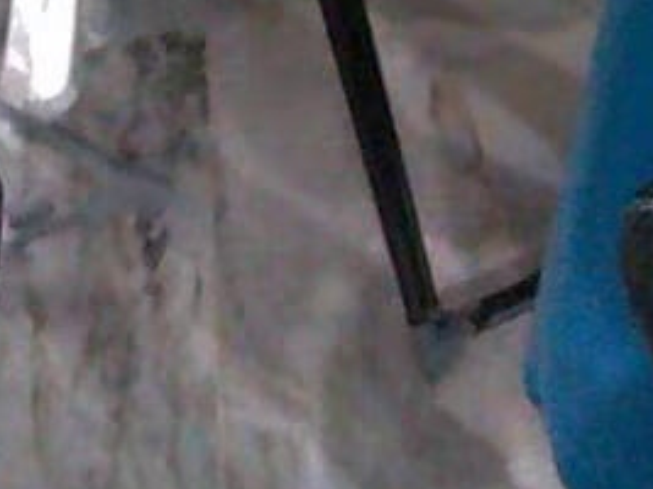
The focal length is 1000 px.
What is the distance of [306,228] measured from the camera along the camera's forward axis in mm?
1045

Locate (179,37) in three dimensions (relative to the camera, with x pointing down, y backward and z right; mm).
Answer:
(-260, -1227, -184)

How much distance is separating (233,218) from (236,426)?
0.235 metres

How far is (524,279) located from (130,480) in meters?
0.399

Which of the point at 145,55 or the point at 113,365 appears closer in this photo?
the point at 113,365

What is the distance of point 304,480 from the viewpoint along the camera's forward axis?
891 mm

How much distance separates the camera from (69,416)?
937mm

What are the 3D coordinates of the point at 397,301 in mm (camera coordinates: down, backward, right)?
(54, -987, 68)

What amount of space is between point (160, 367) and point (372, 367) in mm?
202

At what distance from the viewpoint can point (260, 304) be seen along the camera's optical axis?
3.268ft

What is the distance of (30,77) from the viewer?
3.137 feet

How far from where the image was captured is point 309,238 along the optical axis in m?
1.036

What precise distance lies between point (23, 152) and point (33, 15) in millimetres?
175

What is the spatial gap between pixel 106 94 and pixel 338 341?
0.442 metres

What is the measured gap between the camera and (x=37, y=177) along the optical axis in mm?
1095

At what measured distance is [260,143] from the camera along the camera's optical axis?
1.117 m

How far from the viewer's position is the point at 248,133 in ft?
3.692

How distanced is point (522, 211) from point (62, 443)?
50.6 cm

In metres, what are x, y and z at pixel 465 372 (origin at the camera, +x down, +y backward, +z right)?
(0.115, -0.939, 0.126)

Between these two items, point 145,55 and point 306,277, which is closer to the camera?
point 306,277
